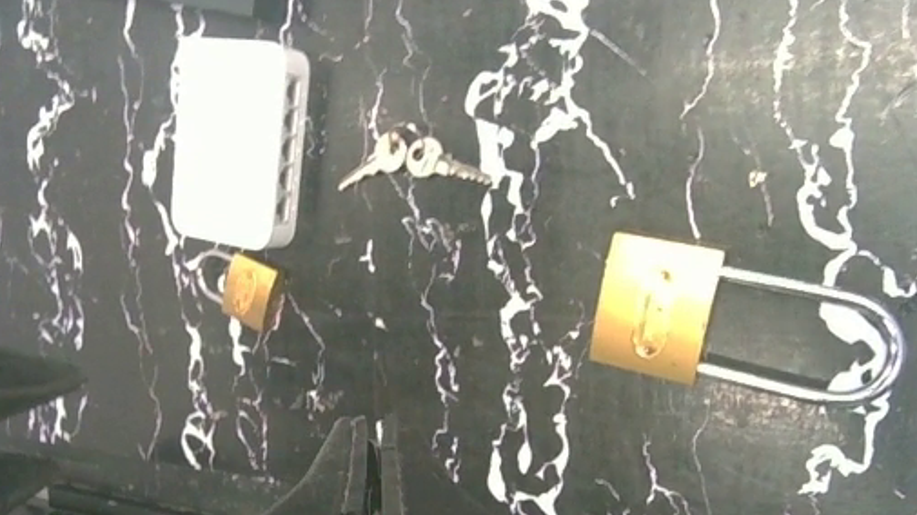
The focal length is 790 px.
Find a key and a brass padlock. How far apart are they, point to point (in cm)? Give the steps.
Key: pixel (427, 162), depth ~ 37.8 cm
Brass padlock: pixel (249, 294), depth ~ 43.2 cm
Offset in the image plane ~ 11.3 cm
Depth offset = 43.2 - 37.8 = 5.4 cm
Distance = sqrt(offset in the image plane**2 + depth offset**2) = sqrt(11.3**2 + 5.4**2) = 12.5 cm
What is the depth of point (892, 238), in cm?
29.1
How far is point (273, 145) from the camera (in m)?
0.397
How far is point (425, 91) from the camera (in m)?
0.375
